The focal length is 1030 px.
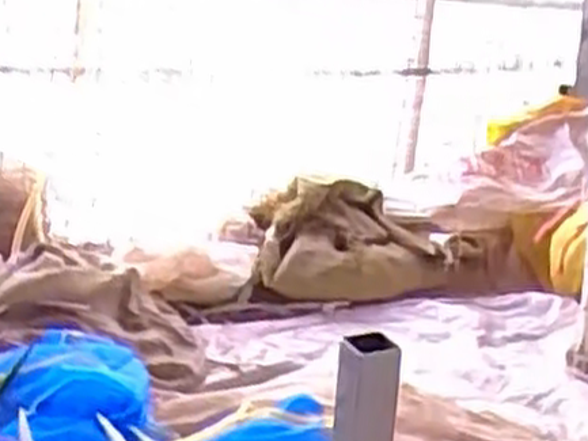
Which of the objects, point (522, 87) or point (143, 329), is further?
point (522, 87)

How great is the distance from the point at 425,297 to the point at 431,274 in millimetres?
49

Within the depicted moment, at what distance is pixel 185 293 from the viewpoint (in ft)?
5.806

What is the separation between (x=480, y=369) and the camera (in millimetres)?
1700

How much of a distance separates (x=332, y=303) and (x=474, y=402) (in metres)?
0.310

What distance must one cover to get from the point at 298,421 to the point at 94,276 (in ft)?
1.641

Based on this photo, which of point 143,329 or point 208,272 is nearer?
point 143,329

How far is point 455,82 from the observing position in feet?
6.176

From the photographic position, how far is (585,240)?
1.744 metres

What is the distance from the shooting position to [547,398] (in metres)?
1.609

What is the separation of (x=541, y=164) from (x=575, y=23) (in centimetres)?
29.4

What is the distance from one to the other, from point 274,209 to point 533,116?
55.1 cm

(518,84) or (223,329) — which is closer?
(223,329)

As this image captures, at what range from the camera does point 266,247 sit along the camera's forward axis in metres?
1.862

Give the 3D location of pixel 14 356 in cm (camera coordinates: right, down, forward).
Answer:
(-32.3, 15.6, 119.7)

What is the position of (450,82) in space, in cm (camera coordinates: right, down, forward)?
(28.7, -25.4, 187.7)

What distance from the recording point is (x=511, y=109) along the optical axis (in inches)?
78.12

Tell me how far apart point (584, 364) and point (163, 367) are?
0.743 meters

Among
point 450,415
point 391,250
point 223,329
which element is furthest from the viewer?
point 391,250

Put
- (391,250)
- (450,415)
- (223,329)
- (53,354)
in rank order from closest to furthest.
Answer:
1. (53,354)
2. (450,415)
3. (223,329)
4. (391,250)

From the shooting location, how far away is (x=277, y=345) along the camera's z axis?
1678 mm

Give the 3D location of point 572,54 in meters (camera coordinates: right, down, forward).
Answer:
(0.528, -0.314, 1.932)

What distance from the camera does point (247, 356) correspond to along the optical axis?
1607 mm
